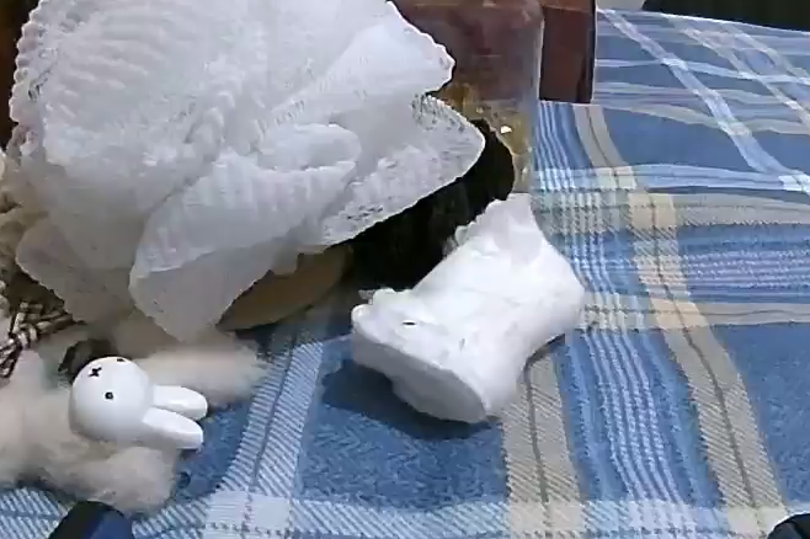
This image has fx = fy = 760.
With 12 o'clock as straight ahead, which is closer to the direction of the white puff for a viewer in front of the camera looking back at it: 3 o'clock or 9 o'clock?
Answer: 3 o'clock
Pushing the bunny over toward the white soft roll: right or left, camera view?
Answer: right
From the viewpoint of someone looking back toward the camera, is the white soft roll left of the white puff?
Answer: yes
Which vertical rule-of-thirds line is the bunny nearer to: left or right?
Answer: left
